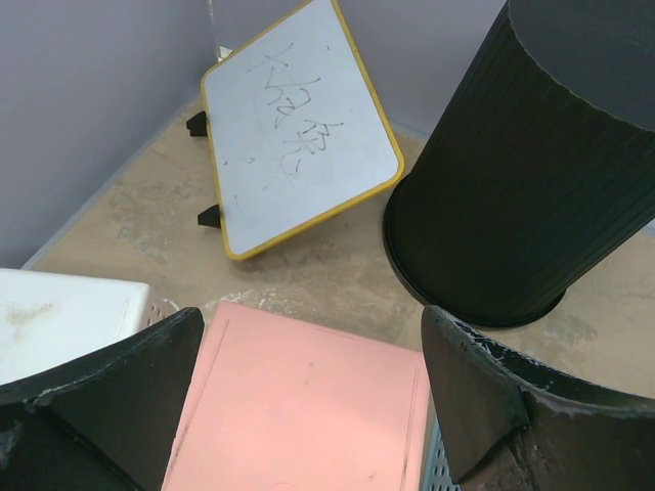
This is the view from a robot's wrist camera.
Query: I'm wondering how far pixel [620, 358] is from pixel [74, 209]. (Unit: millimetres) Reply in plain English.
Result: Going straight from pixel [74, 209] to pixel [620, 358] covers 664 millimeters.
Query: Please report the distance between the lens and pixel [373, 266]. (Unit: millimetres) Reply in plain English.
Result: Relative to the camera, pixel [373, 266] sits at a depth of 469 millimeters.
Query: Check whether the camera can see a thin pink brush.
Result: No.
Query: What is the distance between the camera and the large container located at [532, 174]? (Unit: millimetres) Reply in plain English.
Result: The large container located at [532, 174] appears at a camera distance of 277 millimeters.
